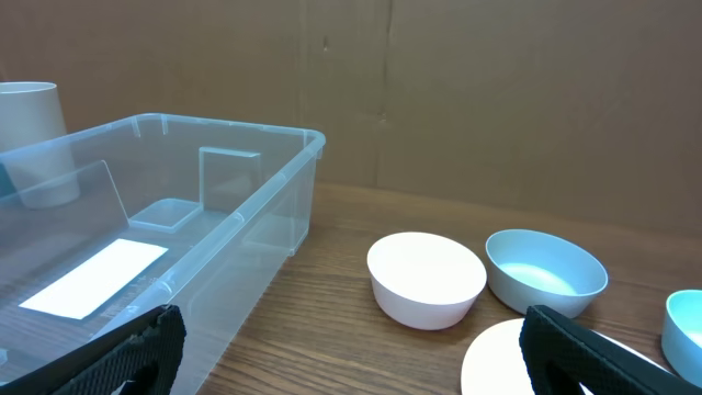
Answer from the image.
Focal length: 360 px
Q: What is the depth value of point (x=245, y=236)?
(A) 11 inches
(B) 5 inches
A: (A)
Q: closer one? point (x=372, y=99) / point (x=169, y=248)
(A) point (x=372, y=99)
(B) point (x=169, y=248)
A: (B)
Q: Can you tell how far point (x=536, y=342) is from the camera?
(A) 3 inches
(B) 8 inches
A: (A)
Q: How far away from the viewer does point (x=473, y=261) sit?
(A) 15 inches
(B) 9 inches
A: (A)
